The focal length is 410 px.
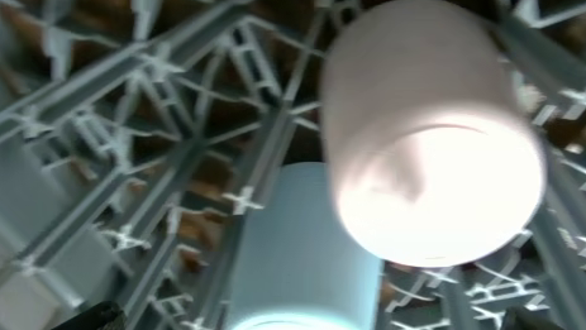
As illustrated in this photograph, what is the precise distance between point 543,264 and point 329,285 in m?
0.159

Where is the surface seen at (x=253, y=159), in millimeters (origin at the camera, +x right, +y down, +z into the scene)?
(-15, -2, 159)

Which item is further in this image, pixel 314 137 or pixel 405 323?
pixel 405 323

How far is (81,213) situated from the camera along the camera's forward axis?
0.670ft

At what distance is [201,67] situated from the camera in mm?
199

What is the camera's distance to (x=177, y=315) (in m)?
0.300

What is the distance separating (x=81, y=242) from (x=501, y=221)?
0.784 ft

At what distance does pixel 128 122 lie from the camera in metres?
0.214

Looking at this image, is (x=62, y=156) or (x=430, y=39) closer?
(x=430, y=39)

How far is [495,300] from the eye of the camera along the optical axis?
249mm

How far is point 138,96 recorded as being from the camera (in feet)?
0.702

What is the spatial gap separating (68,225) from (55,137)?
6.9 cm

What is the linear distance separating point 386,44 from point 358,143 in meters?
0.042

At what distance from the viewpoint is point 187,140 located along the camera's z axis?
0.706ft

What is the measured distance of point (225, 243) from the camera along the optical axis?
8.56 inches

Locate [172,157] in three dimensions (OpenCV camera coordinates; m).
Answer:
(-0.058, -0.004, 0.203)

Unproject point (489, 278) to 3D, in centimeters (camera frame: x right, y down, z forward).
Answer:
(11.7, 6.8, 23.7)

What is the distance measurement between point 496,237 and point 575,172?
117 mm

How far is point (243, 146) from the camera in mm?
224

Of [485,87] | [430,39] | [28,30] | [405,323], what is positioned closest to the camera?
[485,87]

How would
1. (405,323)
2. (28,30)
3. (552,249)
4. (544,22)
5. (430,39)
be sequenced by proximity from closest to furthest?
(430,39)
(544,22)
(552,249)
(28,30)
(405,323)

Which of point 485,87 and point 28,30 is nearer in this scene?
point 485,87

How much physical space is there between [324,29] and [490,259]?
0.520ft
